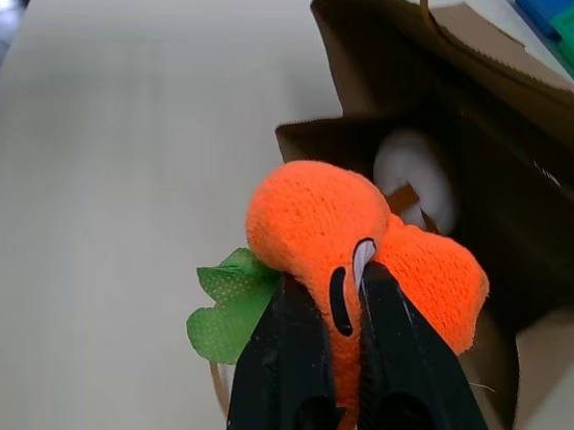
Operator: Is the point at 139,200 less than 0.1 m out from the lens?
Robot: No.
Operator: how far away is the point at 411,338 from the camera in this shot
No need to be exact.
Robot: ~0.07 m.
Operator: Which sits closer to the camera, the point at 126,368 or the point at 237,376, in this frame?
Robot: The point at 237,376.
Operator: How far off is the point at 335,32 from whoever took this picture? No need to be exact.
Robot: ~0.23 m.
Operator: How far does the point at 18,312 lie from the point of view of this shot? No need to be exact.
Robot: ~0.20 m.
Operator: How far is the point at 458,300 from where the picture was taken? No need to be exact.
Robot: ~0.10 m.
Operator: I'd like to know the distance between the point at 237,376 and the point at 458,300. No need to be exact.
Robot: ~0.06 m.
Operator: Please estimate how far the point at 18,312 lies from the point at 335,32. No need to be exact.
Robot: ~0.22 m.
